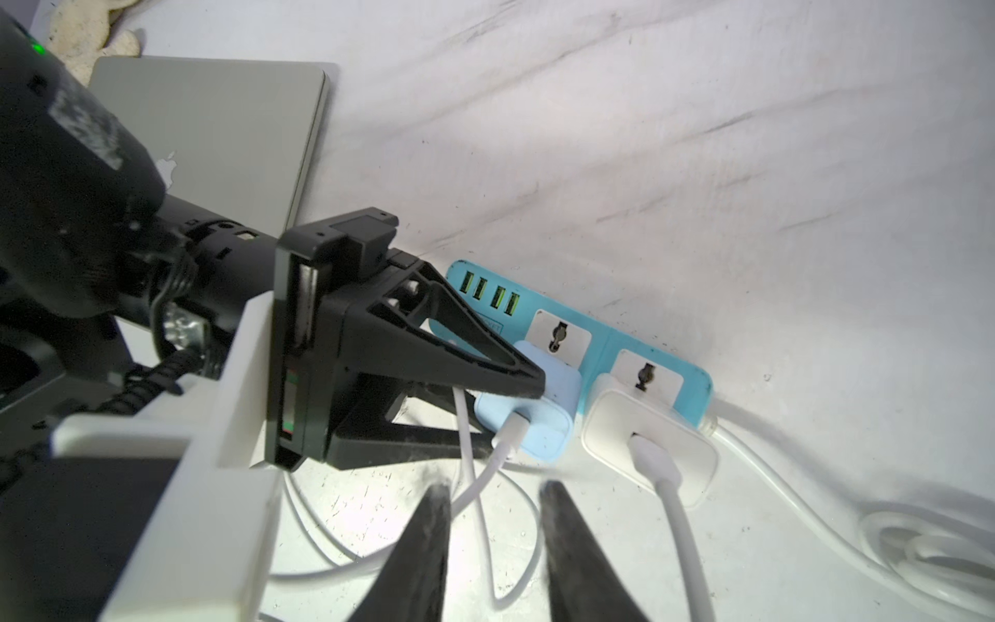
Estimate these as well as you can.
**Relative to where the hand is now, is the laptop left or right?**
I'm going with left.

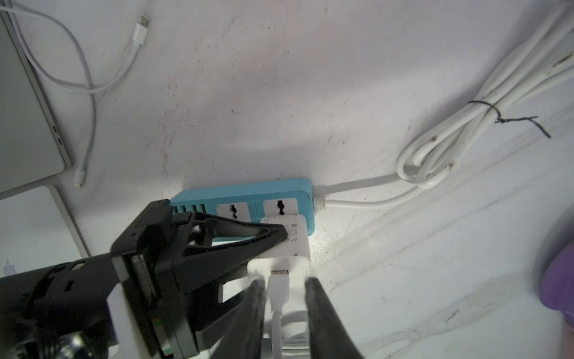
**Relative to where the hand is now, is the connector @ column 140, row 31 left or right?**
I'm going with left.

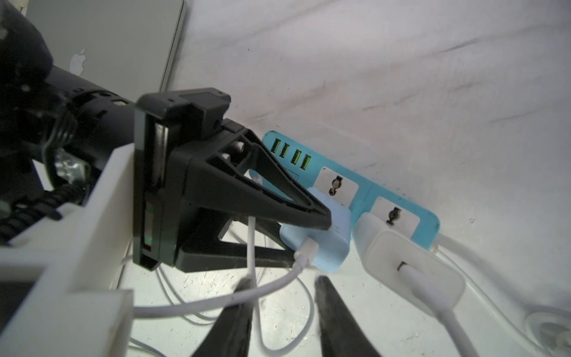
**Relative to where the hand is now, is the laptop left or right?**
I'm going with left.

